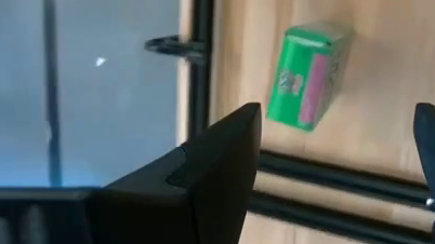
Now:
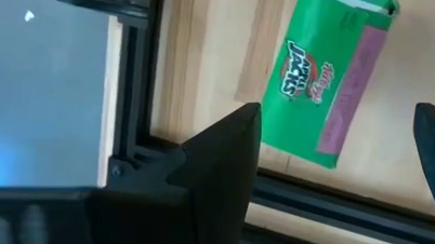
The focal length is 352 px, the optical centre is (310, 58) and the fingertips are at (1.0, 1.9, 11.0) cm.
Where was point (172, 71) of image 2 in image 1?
[222, 93]
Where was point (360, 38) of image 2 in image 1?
[314, 61]
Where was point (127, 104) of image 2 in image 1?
[194, 117]
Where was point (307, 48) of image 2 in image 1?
[287, 67]
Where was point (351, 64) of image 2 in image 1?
[310, 75]
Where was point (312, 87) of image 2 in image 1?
[294, 86]
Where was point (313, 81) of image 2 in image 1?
[294, 83]
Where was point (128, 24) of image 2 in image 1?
[191, 62]
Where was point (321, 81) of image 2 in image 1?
[296, 84]
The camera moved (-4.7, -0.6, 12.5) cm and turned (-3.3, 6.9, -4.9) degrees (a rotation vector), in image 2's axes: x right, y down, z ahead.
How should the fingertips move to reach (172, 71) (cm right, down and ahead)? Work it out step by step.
Match in image 1: (222, 93)
Lens distortion: small
Without the rotation = (222, 93) rotated by (3.3, -6.9, 4.9) degrees = (174, 64)
Shift in y = 64 - 71 = -7 px, too small to triangulate
Depth ≈ 28.4 cm
Right of the camera = (x - centre x) · depth / focal length = (172 - 310) · 28.4 / 352 = -11.1 cm
Down from the camera = (y - centre y) · depth / focal length = (71 - 58) · 28.4 / 352 = 1.0 cm
Offset = (right, down, depth) - fingertips = (-11.1, 1.0, 28.4) - (1.0, 1.9, 11.0) = (-12.1, -0.9, 17.4) cm
If I closed now, would that point be between the fingertips? no
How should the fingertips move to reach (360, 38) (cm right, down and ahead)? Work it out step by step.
Match in image 1: (314, 61)
Lens distortion: small
Without the rotation = (314, 61) rotated by (3.3, -6.9, 4.9) degrees = (272, 39)
Shift in x = 272 - 360 = -88 px
Pixels from centre = 272 - 310 = -38 px
Depth = (focal length · move right - pixels from centre · move ahead) / shift = (352 · (-4.7) - (-38) · 12.5) / (-88) = (-1654.4 - (-475)) / (-88) = -1179.4 / (-88) = 13.4 cm
Right of the camera = (x - centre x) · depth / focal length = (360 - 310) · 13.4 / 352 = 1.9 cm
Down from the camera = (y - centre y) · depth / focal length = (38 - 58) · 13.4 / 352 = -0.8 cm
Offset = (right, down, depth) - fingertips = (1.9, -0.8, 13.4) - (1.0, 1.9, 11.0) = (0.9, -2.7, 2.4) cm
If I closed now, would that point be between the fingertips? no
